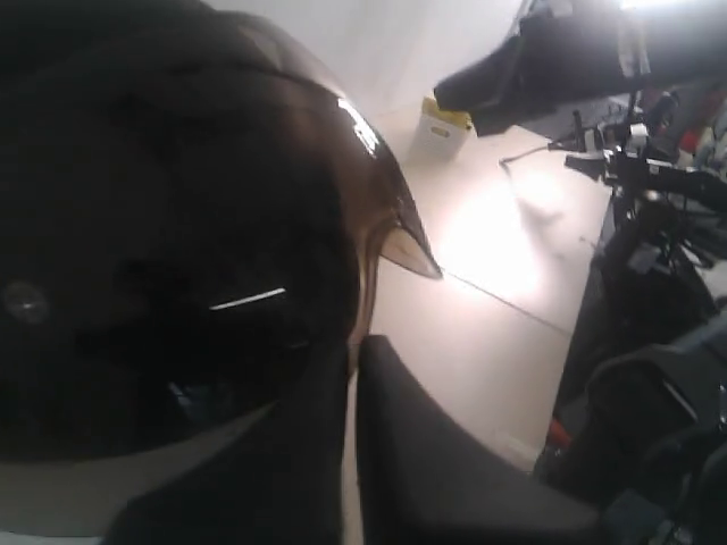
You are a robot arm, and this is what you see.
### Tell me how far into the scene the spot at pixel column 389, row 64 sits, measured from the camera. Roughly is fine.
1.46 metres

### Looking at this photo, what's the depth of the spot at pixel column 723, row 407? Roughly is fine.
0.47 metres

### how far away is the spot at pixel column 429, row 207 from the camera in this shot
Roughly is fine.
1.13 metres

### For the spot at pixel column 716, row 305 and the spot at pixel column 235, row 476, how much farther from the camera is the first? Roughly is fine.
1.12 metres

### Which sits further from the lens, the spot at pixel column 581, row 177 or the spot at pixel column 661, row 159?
The spot at pixel column 581, row 177

